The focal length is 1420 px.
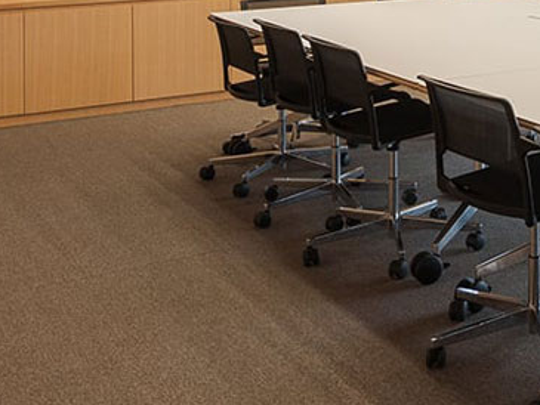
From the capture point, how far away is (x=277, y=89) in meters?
5.83

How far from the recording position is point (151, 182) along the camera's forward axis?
6876mm

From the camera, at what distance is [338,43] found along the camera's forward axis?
5.84 meters

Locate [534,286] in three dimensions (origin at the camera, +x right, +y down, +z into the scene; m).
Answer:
(0.76, 0.24, 4.06)

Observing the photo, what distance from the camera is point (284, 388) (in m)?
4.01

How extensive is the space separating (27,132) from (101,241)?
2.68 metres

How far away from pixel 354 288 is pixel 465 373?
956 mm

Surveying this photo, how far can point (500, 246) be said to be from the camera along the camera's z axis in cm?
536

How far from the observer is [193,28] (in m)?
8.90

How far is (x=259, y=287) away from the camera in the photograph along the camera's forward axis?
5.01 m

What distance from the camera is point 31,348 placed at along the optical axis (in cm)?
455

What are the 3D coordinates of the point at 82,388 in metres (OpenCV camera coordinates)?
(-0.50, 0.52, 4.15)

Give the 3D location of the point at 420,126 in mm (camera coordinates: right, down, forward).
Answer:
(541, -275, 5115)

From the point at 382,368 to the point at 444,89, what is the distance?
82 cm

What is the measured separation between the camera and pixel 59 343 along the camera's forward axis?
4.57 metres
